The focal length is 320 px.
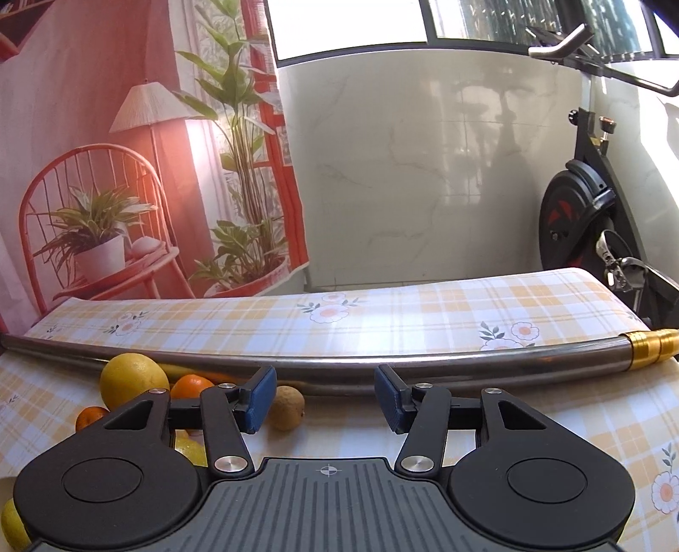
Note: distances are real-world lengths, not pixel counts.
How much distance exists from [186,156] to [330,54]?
750 mm

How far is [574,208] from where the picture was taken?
722mm

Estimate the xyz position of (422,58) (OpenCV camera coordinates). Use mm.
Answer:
(364, -894, 897)

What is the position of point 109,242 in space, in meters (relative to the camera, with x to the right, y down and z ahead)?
(-0.527, -0.133, 0.635)

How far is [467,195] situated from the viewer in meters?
1.126

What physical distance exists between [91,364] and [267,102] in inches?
37.87

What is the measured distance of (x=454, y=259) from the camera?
1256 mm

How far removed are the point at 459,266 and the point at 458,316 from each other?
1.099 meters

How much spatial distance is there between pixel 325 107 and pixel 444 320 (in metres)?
1.076

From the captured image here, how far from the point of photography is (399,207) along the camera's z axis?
1.196 meters

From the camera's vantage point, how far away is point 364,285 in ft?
4.470

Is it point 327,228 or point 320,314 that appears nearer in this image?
point 320,314

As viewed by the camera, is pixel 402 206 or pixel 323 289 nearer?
pixel 402 206

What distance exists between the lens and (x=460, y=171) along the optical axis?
1.088 meters

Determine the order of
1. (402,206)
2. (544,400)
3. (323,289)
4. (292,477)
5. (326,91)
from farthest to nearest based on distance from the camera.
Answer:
1. (323,289)
2. (402,206)
3. (326,91)
4. (544,400)
5. (292,477)

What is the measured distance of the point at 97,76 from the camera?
1.545 feet

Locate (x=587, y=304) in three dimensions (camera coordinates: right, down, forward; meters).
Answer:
(0.267, 0.008, 0.241)

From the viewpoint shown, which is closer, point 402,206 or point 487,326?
point 487,326

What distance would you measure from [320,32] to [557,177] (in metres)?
1.103

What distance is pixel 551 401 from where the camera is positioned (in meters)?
0.162

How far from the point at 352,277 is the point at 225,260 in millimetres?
594

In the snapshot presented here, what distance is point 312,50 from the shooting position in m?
1.056

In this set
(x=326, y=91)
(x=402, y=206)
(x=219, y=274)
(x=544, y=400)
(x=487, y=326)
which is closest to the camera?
(x=544, y=400)
